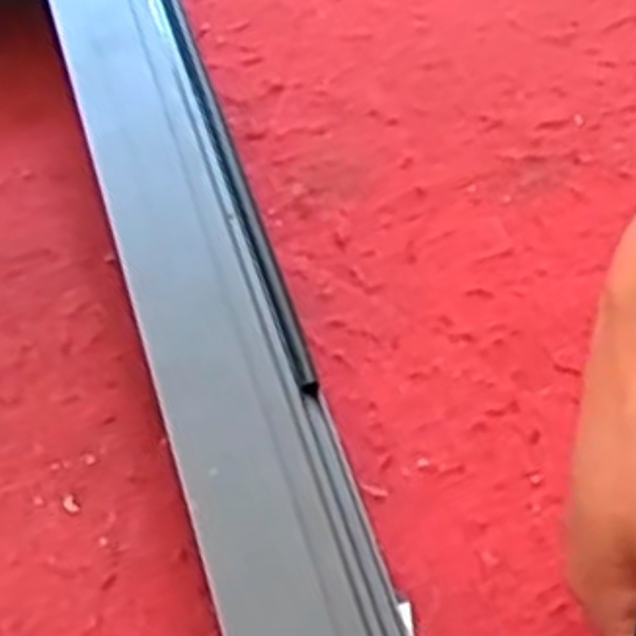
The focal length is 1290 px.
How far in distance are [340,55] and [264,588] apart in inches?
13.38

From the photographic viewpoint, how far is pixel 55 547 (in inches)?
21.50

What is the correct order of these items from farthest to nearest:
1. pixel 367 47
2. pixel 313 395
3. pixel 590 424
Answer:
pixel 367 47, pixel 313 395, pixel 590 424

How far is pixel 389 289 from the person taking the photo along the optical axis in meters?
0.617

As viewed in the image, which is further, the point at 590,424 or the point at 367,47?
the point at 367,47

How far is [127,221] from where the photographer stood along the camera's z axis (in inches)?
22.20

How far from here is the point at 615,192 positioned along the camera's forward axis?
0.650 metres

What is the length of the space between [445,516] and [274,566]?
0.101 meters

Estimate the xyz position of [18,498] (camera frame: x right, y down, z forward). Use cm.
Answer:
(-12.5, 7.4, 56.0)

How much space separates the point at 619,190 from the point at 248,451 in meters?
0.258

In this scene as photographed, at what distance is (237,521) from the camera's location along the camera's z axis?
485 millimetres

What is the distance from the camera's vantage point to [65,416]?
0.580m

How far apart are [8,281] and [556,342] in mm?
261

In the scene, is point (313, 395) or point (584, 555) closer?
point (584, 555)

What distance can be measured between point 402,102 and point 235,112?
0.297 ft

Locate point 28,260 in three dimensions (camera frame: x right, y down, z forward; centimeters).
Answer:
(-13.9, -2.8, 63.0)

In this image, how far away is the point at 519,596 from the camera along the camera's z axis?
0.530 m

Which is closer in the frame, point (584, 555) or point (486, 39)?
point (584, 555)

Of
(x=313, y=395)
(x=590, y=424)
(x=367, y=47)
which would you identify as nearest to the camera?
(x=590, y=424)

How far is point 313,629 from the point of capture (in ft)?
1.523

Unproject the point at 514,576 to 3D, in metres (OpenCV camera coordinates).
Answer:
(0.081, 0.105, 0.535)

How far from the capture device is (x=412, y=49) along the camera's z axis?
2.332ft

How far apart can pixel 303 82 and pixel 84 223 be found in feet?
0.469
